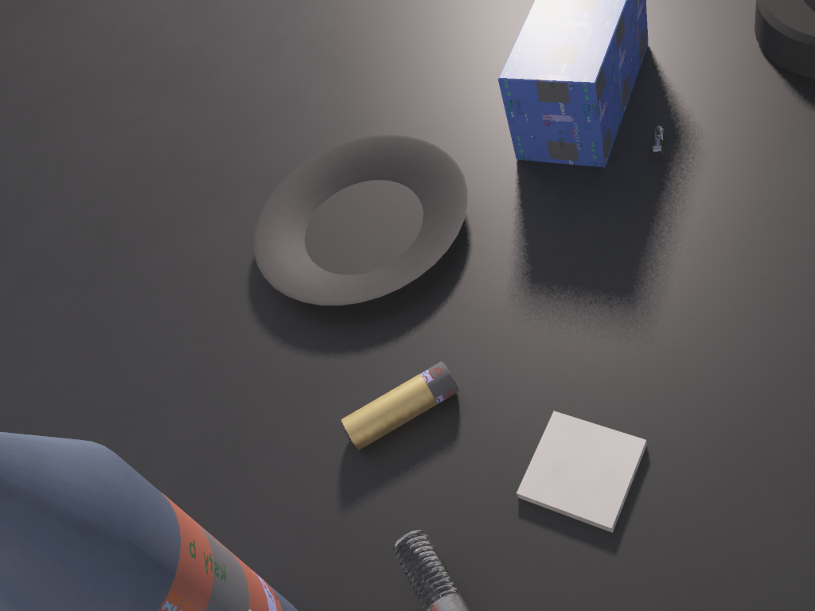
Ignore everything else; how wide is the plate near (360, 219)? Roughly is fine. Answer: roughly 16 centimetres
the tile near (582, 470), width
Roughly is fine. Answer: I'd say 5 centimetres.
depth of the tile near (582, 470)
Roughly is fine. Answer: The depth is 47 centimetres.
